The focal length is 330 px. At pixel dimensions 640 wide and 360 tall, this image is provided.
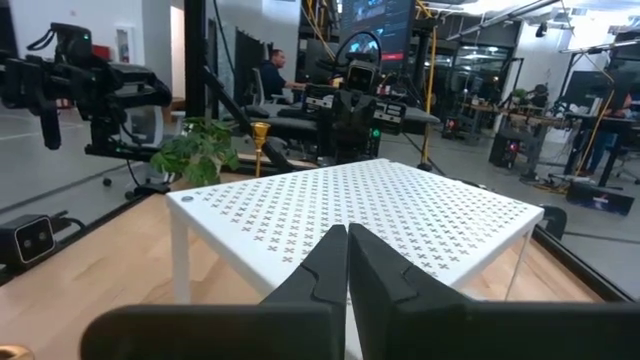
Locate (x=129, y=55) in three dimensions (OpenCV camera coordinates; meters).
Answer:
(-2.674, -1.806, 4.605)

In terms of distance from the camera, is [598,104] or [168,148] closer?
[168,148]

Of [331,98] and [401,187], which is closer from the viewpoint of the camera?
[401,187]

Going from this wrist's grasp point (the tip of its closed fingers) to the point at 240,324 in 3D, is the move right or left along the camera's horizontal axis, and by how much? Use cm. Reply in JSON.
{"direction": "left", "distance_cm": 1.9}

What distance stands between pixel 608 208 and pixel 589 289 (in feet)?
13.38

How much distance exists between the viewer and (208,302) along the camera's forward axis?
35.4 centimetres

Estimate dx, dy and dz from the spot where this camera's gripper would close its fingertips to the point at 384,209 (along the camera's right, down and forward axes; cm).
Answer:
(5.2, 0.7, 18.9)

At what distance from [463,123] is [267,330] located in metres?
6.23

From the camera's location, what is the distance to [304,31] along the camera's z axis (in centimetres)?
516.4

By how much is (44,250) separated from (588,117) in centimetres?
469.3

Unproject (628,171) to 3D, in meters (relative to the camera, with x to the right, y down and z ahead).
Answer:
(3.931, -0.129, 4.051)

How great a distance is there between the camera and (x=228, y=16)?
5.12 meters

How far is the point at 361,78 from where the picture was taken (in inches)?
22.76

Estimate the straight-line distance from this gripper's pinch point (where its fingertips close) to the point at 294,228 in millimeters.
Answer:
136

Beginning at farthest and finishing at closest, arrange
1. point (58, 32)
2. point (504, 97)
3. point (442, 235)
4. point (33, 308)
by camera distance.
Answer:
1. point (504, 97)
2. point (58, 32)
3. point (33, 308)
4. point (442, 235)

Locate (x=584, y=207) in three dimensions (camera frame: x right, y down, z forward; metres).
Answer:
(2.930, 0.282, 3.511)

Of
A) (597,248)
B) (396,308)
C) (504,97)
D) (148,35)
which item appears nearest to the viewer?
(396,308)

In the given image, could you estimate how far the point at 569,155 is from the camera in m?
3.90

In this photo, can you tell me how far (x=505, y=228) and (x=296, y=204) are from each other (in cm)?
18.6

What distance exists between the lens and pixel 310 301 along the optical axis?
0.06 metres

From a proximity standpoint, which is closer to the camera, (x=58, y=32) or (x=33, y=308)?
(x=33, y=308)

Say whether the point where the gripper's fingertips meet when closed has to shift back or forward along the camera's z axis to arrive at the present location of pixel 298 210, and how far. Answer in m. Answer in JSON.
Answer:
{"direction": "forward", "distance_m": 0.167}

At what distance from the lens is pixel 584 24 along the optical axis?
175.82 inches

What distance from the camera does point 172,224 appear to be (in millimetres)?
267

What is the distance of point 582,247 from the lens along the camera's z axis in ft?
8.41

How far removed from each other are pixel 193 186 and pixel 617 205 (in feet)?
14.61

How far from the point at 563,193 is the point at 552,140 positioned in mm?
879
